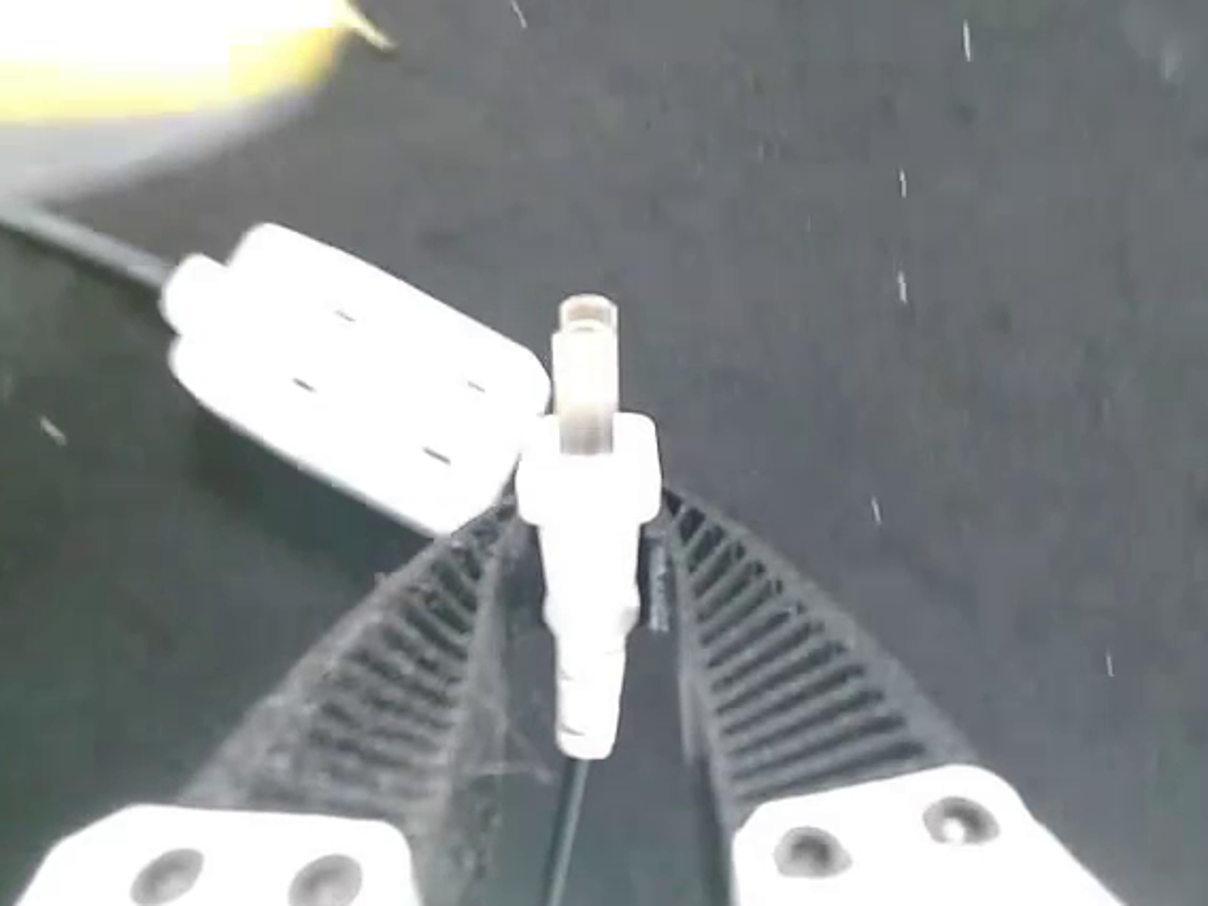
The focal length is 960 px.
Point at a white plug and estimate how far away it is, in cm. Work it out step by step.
Pixel: (590, 477)
Edges: (589, 296), (589, 758)
Apparent span = 758 - 296 = 462 px
Real span ≈ 5.3 cm
Distance = focal length * real span / apparent span = 960 * 5.3 / 462 = 11.0 cm
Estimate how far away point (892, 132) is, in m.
0.20
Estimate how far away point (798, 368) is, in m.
0.19
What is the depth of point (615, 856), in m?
0.16
